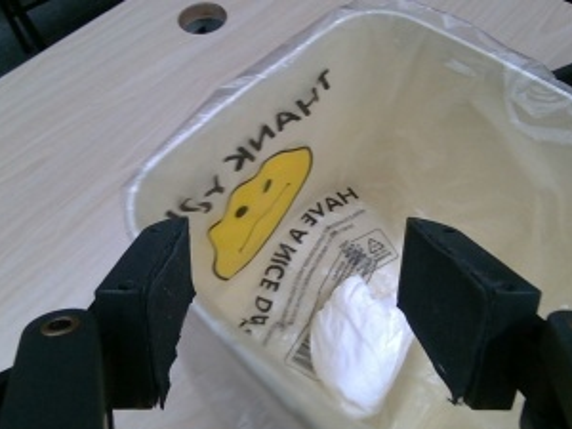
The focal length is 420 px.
teleop here, will the crumpled white wad @ (359, 338) fit between the pads at 3.6 centimeters open? Reply YES or NO.
NO

